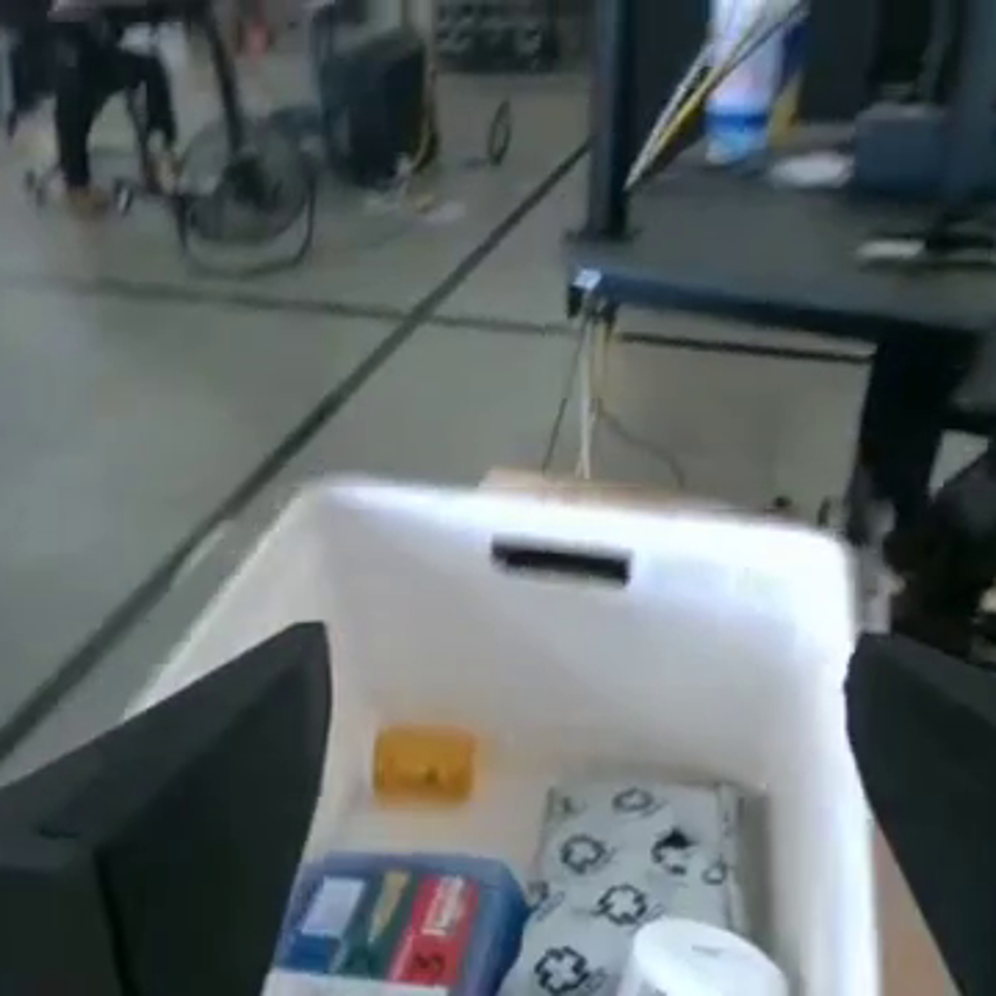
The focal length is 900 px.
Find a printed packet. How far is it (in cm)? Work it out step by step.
Pixel: (626, 850)
Edge pixels: (527, 883), (740, 883)
Size in the image = 740 − 527 = 213 px
True size ≈ 10.9 cm
Distance from the camera = focal length × true size / size in the image = 900 × 10.9 / 213 = 46.1 cm
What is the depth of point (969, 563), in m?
0.56
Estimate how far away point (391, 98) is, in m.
3.84
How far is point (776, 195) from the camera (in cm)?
97.0
